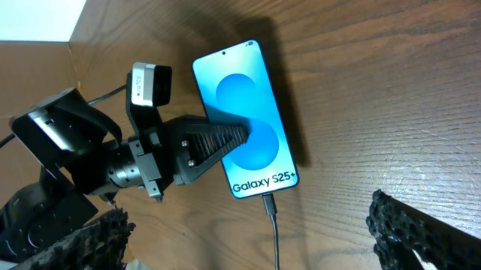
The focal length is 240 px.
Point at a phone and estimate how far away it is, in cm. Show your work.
Position in the image: (231, 75)
Endpoints: (223, 49), (267, 193)
Size in the image = sqrt((267 - 223)^2 + (193 - 49)^2) = 151 px
Real size ≈ 15.4 cm
Distance from the camera = focal length * real size / size in the image = 240 * 15.4 / 151 = 24.5 cm
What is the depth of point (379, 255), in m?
0.081
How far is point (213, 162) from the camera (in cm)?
25.0
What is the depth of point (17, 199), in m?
0.249
